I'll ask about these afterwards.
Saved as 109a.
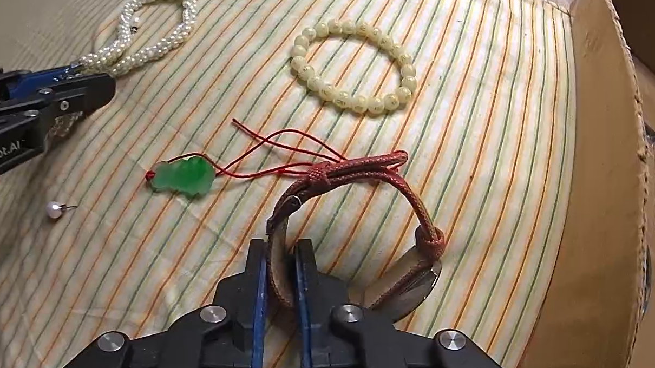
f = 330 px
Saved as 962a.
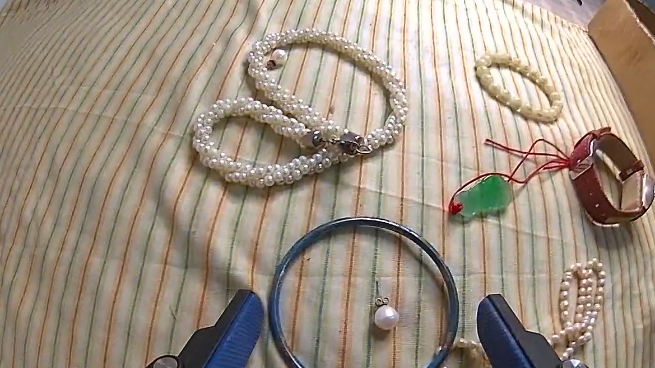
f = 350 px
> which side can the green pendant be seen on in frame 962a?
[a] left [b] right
b
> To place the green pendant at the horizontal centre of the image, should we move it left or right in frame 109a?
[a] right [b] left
a
